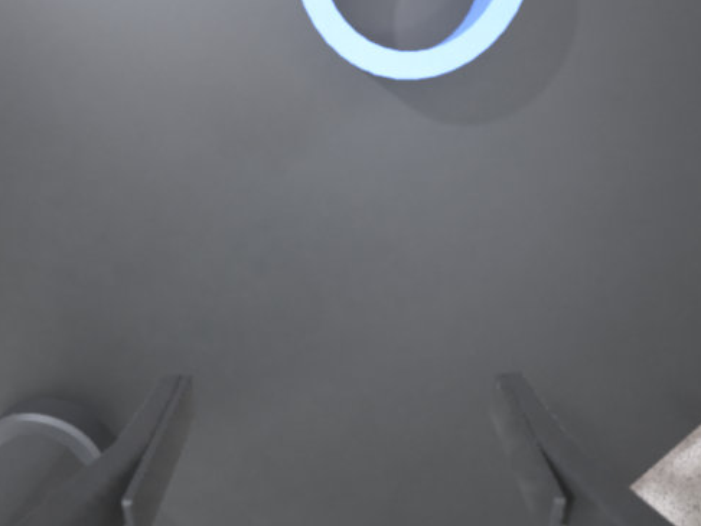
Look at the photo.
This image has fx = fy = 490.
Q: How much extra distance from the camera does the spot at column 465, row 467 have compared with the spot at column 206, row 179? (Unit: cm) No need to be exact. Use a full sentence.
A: The range offset of the spot at column 465, row 467 beyond the spot at column 206, row 179 is 7 cm.
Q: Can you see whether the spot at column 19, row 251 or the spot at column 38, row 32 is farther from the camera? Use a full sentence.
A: When the spot at column 19, row 251 and the spot at column 38, row 32 are compared by camera distance, the farther is the spot at column 19, row 251.
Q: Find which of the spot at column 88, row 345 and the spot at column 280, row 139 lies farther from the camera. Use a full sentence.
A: Seen from the camera, of the spot at column 88, row 345 and the spot at column 280, row 139 the further one is the spot at column 88, row 345.
